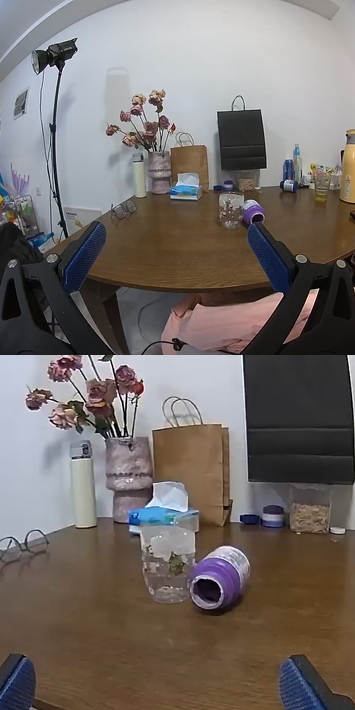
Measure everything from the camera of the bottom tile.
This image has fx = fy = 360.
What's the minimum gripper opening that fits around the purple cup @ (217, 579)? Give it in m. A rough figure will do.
The width across the purple cup @ (217, 579) works out to 0.07 metres.
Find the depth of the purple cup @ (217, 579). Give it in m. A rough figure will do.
The depth at the purple cup @ (217, 579) is 0.41 metres.
